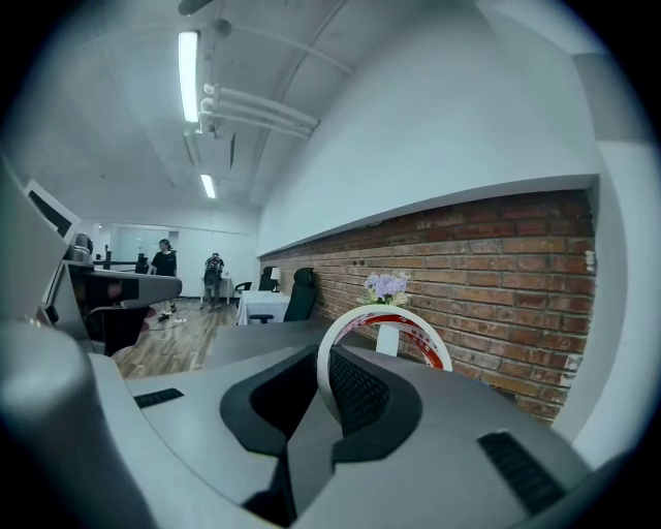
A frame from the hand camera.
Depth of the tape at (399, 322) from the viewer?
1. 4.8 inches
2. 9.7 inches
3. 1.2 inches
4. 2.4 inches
1

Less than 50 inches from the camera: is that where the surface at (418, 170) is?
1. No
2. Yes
2

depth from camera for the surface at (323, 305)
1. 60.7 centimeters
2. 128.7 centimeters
2

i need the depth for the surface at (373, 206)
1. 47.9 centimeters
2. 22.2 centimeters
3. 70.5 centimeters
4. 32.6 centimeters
3

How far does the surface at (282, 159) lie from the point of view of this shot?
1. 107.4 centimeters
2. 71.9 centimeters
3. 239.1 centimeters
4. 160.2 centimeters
3

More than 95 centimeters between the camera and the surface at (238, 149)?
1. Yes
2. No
1

